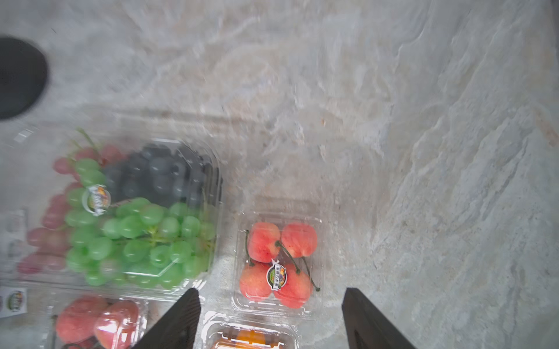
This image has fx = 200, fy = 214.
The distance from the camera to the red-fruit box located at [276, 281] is 8 inches.
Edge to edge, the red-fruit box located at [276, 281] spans 4 inches.
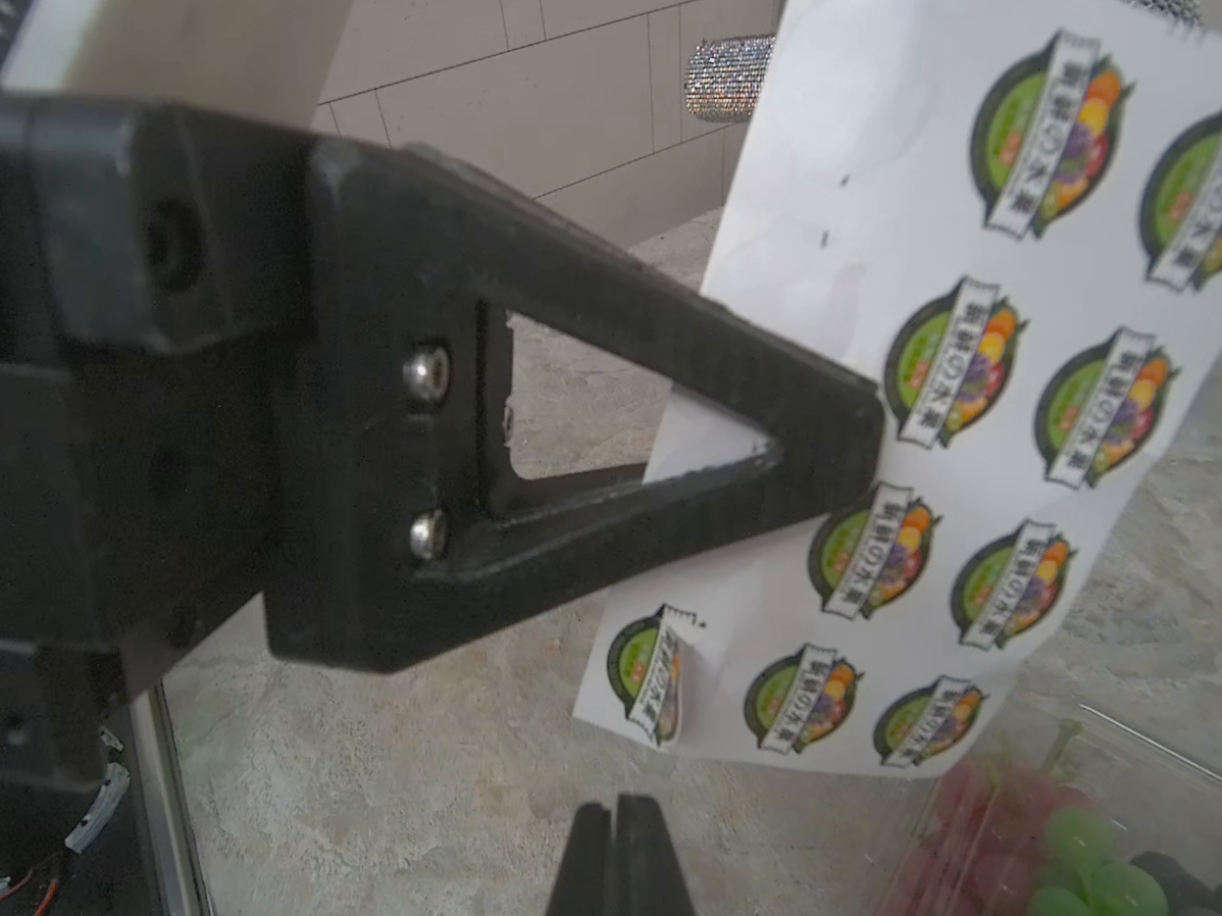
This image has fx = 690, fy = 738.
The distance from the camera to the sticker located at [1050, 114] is 4 inches.
